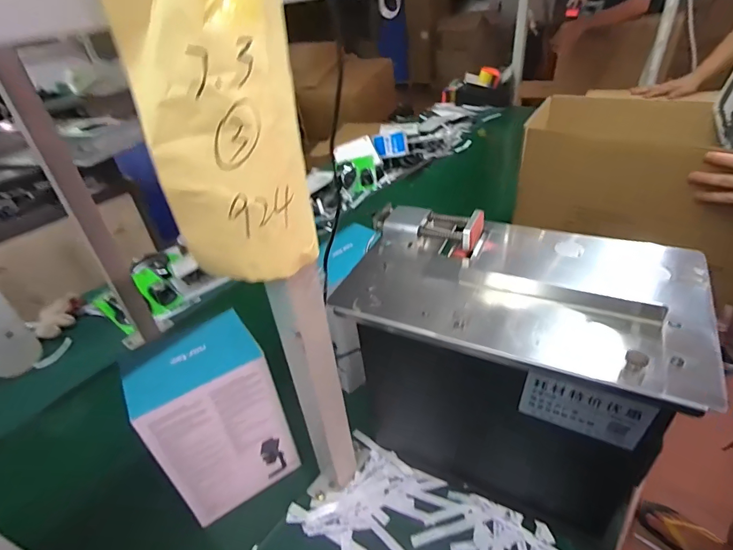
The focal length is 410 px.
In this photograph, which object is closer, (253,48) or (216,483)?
(253,48)

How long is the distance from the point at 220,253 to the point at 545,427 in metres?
0.475

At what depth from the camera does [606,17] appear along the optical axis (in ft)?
6.989

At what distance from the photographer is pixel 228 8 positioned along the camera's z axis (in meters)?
0.252

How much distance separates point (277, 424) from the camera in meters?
0.547

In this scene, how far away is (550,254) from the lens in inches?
18.48

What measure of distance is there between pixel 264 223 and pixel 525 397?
29.4cm

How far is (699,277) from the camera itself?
399mm

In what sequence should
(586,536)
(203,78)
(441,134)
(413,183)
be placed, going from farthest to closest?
(441,134) → (413,183) → (586,536) → (203,78)

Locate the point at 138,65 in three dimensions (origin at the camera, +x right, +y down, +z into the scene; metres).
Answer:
(-0.136, -0.125, 0.246)

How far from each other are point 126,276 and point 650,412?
862 millimetres

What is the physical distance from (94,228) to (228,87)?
598 millimetres

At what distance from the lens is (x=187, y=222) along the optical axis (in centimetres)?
30.3

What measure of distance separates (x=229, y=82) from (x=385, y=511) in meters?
0.525

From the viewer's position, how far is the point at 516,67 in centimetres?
206.3

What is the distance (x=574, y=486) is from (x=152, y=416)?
1.660ft

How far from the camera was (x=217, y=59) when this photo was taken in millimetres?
259

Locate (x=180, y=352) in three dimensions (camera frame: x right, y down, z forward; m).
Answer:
(-0.224, 0.094, 0.491)

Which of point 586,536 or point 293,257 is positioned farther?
point 586,536

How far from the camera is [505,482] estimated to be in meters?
0.543

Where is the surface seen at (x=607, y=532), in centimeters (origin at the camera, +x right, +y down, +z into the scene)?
(27.7, 29.6, 47.6)

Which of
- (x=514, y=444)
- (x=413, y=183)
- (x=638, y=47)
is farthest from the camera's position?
(x=638, y=47)

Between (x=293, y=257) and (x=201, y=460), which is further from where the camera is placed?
(x=201, y=460)
